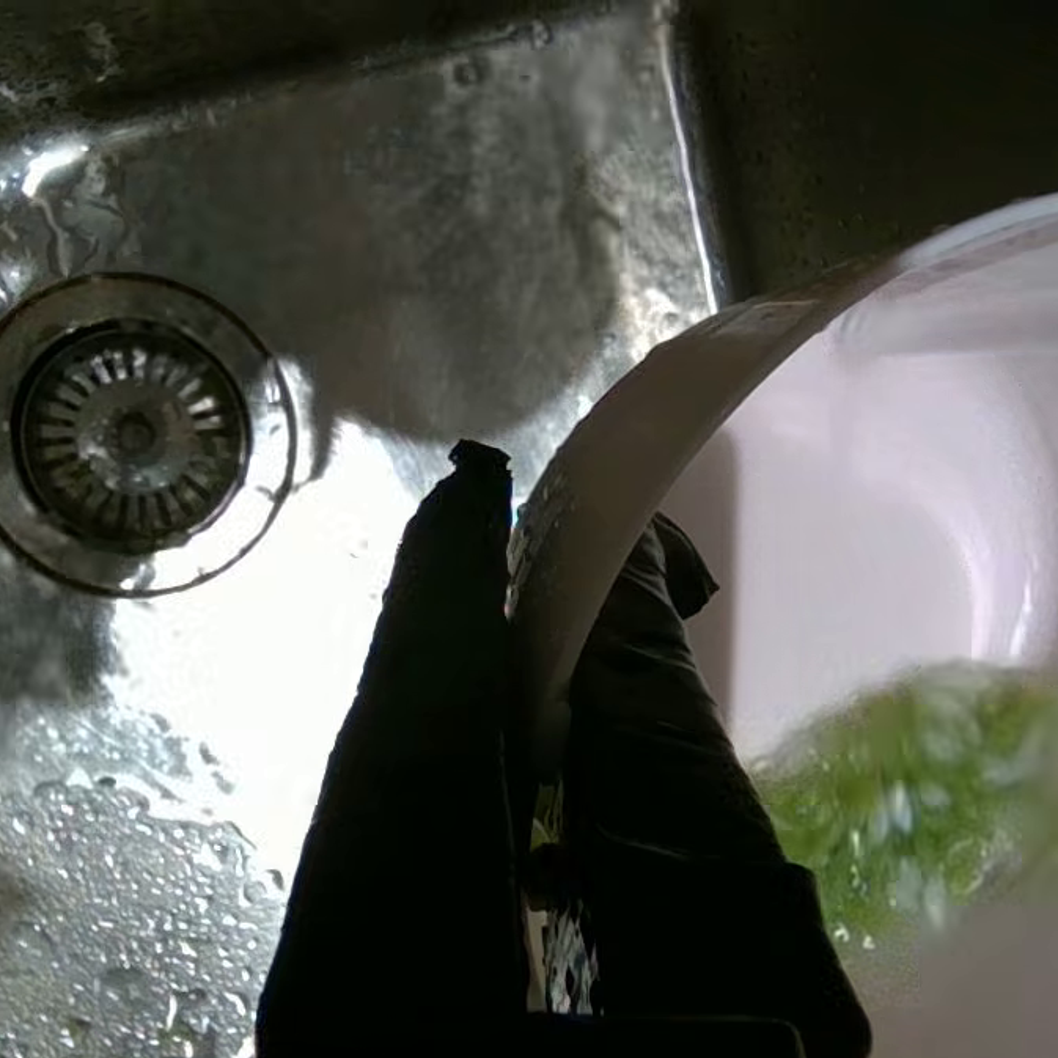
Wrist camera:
<question>Width of the drain strainer at <128, 406> please.</question>
<answer>About 11.7 cm</answer>
<question>What is the depth value of the drain strainer at <128, 406>?</question>
<answer>About 37.1 cm</answer>
